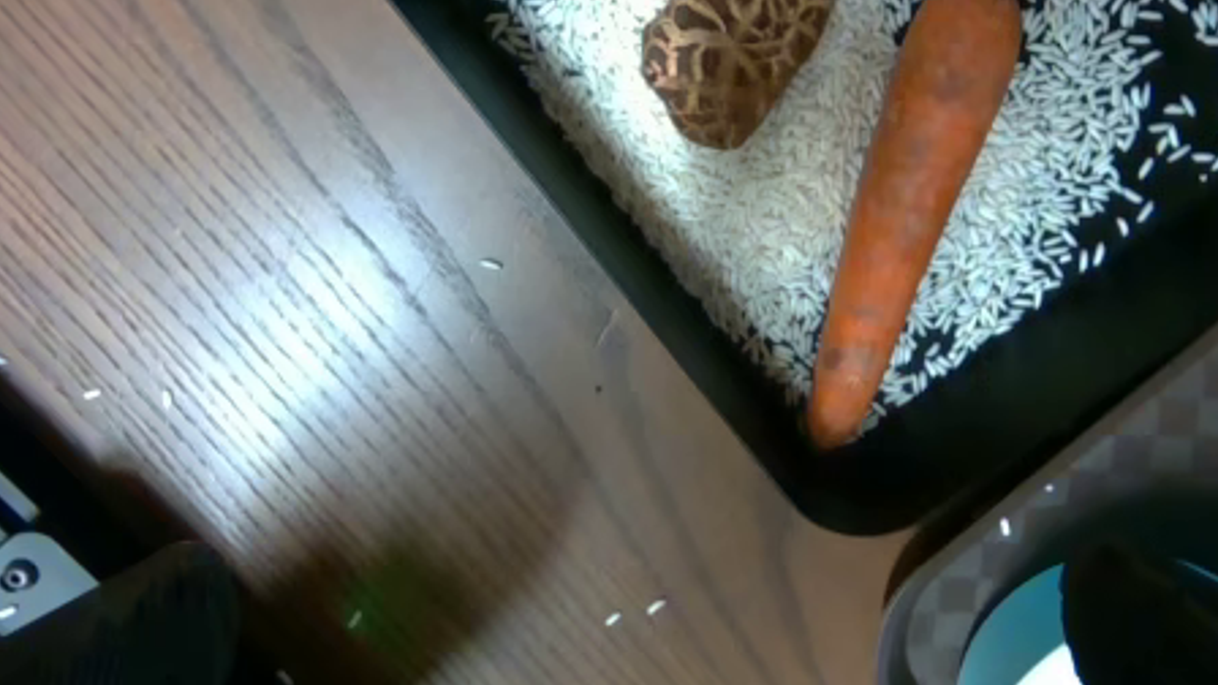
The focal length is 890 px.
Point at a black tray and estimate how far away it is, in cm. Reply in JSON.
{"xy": [955, 447], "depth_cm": 25.0}
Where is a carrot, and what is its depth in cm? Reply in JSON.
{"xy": [961, 42], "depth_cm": 21.5}
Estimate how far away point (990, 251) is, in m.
0.256
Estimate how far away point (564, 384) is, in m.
0.266
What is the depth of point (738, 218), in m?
0.251
